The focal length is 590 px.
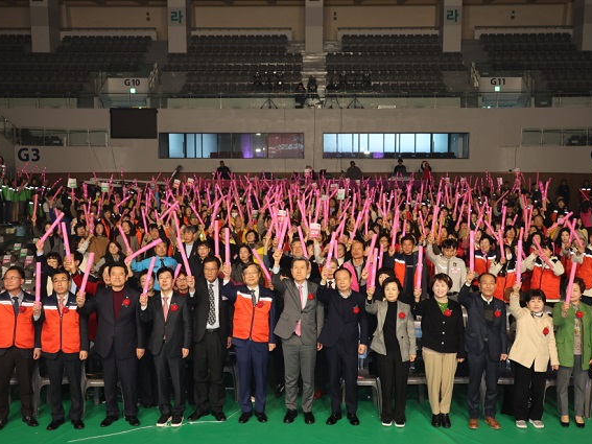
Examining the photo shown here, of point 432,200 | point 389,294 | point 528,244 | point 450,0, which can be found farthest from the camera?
point 450,0

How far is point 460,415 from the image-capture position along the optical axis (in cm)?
591

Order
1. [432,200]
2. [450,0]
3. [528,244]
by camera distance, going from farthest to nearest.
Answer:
[450,0] > [432,200] > [528,244]

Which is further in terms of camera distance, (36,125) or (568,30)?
(568,30)

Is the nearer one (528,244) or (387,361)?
(387,361)

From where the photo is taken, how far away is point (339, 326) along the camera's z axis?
18.6ft

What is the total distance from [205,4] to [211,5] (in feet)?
0.95

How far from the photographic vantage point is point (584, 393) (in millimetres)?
5728

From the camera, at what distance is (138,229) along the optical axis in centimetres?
958

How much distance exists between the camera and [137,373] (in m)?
5.89

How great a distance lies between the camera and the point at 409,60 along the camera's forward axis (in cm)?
2488

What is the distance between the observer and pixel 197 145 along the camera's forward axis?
21744 millimetres

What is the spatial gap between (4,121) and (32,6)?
8098mm

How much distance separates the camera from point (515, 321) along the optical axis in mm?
6111

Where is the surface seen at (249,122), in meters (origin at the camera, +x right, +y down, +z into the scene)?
(-1.69, -3.57, 21.37)

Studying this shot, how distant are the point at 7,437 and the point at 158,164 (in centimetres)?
1701

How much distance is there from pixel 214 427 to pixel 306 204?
780 centimetres

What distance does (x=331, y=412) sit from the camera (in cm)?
592

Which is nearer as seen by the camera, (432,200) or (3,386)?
(3,386)

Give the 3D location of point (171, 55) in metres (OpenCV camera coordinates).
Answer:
(-5.36, -7.17, 25.69)

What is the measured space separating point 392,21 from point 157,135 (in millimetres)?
13022

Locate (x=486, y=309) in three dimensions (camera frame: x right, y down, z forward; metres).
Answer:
(1.80, 0.83, 5.61)

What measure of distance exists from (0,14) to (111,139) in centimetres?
1133
